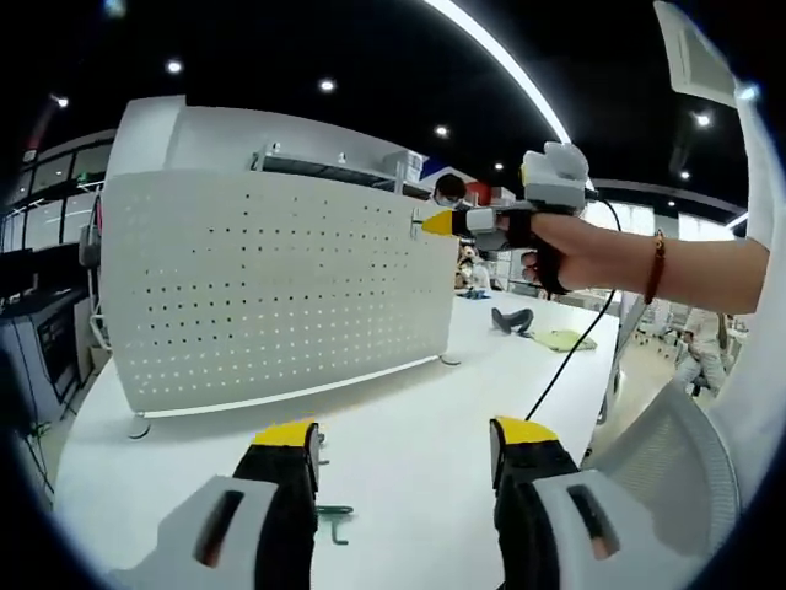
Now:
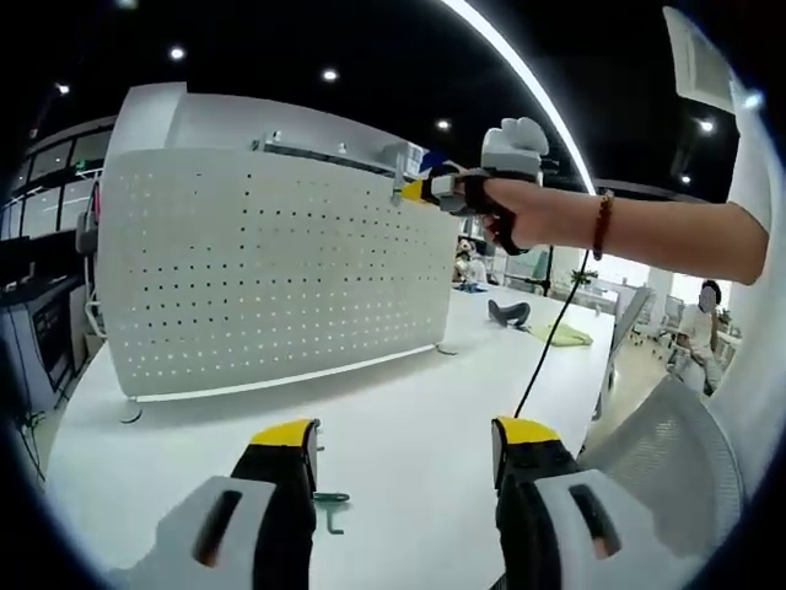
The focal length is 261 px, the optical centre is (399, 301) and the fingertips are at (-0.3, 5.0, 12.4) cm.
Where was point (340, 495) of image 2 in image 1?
[344, 508]
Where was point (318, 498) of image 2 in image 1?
[322, 510]
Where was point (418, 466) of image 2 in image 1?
[420, 477]
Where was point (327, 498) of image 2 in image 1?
[331, 510]
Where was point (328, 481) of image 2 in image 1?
[332, 493]
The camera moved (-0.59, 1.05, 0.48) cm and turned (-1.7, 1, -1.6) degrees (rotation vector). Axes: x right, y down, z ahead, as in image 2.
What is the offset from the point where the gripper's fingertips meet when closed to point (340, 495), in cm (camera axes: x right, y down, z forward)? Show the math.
Same point in image 1: (344, 508)
Lens distortion: too large to triangulate
Depth: about 19.8 cm
Right of the camera: about -5.8 cm
Down from the camera: about 19.1 cm
Offset = (right, down, depth) - fingertips = (-5.8, 19.1, 19.8) - (-0.3, 5.0, 12.4) = (-5.5, 14.1, 7.4) cm
Between the fingers? no
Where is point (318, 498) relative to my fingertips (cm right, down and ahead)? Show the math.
Same point in image 1: (322, 510)
Lens distortion: too large to triangulate
Depth: about 19.3 cm
Right of the camera: about -8.0 cm
Down from the camera: about 19.4 cm
Offset = (right, down, depth) - fingertips = (-8.0, 19.4, 19.3) - (-0.3, 5.0, 12.4) = (-7.7, 14.4, 6.9) cm
Between the fingers? no
